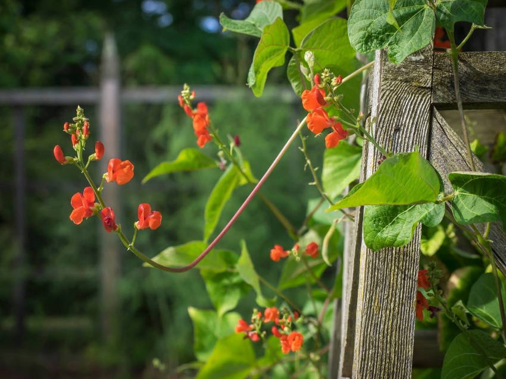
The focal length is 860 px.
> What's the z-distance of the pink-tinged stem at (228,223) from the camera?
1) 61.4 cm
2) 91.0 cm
1
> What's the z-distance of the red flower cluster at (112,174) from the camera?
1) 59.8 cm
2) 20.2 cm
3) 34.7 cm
1
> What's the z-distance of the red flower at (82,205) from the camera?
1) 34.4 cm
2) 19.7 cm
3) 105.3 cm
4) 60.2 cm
4
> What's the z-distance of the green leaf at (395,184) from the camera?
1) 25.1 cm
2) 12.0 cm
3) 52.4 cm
3
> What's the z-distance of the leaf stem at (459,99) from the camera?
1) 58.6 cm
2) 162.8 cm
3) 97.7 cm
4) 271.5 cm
1
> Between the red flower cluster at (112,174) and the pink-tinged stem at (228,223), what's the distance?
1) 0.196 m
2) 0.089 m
2
